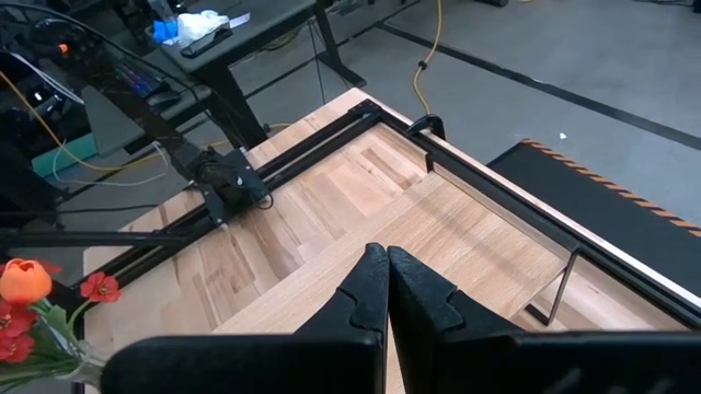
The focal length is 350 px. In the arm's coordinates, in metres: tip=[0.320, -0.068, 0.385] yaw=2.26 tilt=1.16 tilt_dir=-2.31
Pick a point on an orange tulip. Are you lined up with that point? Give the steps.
Orange tulip: pixel (25, 280)
Going straight down, the gripper lands: below the image
Offset right in the image ≈ -0.349 m
Offset up in the image ≈ 0.101 m
Image right, in the arm's axes = (cos(yaw), sin(yaw)) = (cos(2.26), sin(2.26)) = (-0.636, 0.772)
Image up, in the arm's axes = (-sin(yaw), cos(yaw)) = (-0.772, -0.636)
Move = offset right × image right + offset up × image up = -0.349 × (-0.636, 0.772) + 0.101 × (-0.772, -0.636) = (0.144, -0.334) m
Goal = tip + move = (0.320, -0.068) + (0.144, -0.334) = (0.464, -0.402) m
Distance to move = √(0.144² + (-0.334)²) = 0.364 m
Lined up (within 0.02 m)? 0.364 ≥ 0.02, so no
